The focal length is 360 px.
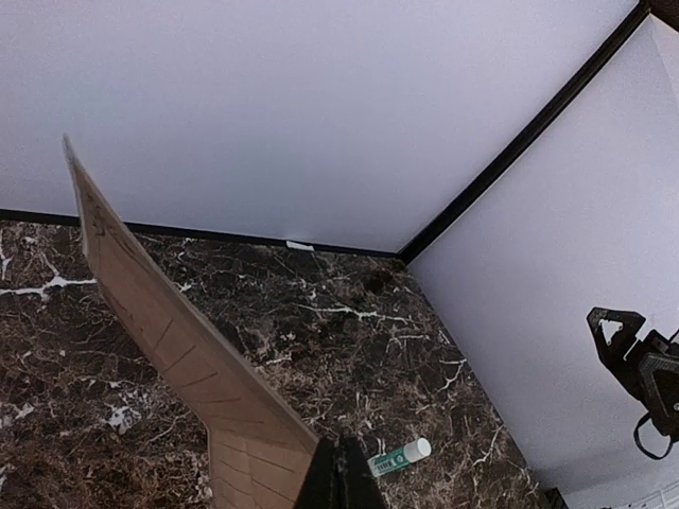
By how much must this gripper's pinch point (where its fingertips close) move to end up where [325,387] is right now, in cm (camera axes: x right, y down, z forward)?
(-1.0, 12.2, 37.4)

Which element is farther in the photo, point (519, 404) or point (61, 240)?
point (519, 404)

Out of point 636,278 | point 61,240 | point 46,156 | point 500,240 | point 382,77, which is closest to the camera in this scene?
point 46,156

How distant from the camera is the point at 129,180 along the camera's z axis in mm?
408

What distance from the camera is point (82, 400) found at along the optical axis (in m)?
0.26

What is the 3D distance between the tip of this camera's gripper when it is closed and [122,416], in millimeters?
287

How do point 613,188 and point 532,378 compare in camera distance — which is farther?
point 532,378

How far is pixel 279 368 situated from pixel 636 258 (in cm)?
72.8

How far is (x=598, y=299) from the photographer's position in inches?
24.71

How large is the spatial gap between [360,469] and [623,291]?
2.620 ft

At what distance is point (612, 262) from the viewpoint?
2.010 ft

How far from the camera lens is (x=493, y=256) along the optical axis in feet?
2.67

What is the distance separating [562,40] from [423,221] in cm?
53.8

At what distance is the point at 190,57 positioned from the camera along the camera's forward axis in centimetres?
32.7

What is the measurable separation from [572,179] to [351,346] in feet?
2.01

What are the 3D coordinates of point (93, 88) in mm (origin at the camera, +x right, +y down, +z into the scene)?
(-244, -173, 294)

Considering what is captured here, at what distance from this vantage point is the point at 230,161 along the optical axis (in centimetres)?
46.9

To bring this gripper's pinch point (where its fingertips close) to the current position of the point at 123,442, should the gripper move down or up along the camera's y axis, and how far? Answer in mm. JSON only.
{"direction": "down", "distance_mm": 114}

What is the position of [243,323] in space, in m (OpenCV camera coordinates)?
(-0.112, 0.087, 0.456)

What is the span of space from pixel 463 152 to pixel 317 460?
2.436 ft

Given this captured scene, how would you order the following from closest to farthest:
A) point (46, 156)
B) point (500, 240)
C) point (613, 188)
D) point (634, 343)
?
1. point (634, 343)
2. point (46, 156)
3. point (613, 188)
4. point (500, 240)

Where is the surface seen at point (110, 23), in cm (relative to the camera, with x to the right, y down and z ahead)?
(-20.9, -22.1, 25.3)

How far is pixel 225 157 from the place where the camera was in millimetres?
459

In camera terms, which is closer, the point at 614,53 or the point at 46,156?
the point at 46,156

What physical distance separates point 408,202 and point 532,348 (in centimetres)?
43.7

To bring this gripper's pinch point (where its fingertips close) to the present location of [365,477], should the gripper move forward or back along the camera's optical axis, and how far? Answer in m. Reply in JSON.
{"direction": "back", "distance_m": 0.024}

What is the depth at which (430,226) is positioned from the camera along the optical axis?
91.0 cm
